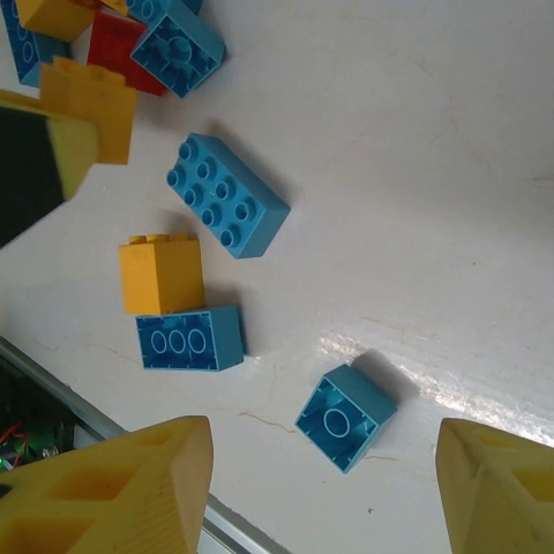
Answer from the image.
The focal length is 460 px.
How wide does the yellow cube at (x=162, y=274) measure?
44mm
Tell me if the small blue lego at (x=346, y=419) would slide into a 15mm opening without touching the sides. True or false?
False
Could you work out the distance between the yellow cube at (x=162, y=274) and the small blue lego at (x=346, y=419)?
122mm
